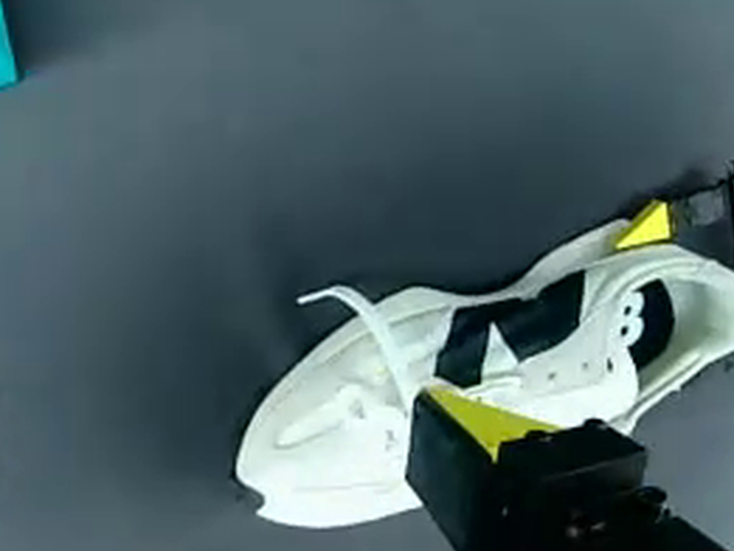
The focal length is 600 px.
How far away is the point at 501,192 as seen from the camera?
348 mm

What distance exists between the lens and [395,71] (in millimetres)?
322

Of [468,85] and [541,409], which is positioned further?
[468,85]

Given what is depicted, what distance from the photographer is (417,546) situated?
0.379m

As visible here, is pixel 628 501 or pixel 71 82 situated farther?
pixel 71 82

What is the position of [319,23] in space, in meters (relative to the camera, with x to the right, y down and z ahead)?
(-0.022, -0.138, 0.308)

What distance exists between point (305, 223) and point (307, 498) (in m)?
0.148

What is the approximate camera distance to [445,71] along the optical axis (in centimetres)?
32.9

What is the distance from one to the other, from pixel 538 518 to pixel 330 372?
0.232m

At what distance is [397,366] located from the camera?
28.1cm

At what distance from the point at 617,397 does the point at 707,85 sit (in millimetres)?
251

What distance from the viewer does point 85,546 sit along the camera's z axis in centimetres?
33.2

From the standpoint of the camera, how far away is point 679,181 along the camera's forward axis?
37.9 cm

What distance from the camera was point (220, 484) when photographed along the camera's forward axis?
342mm

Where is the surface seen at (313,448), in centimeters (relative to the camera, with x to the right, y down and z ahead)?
(-2.3, 8.6, 28.6)
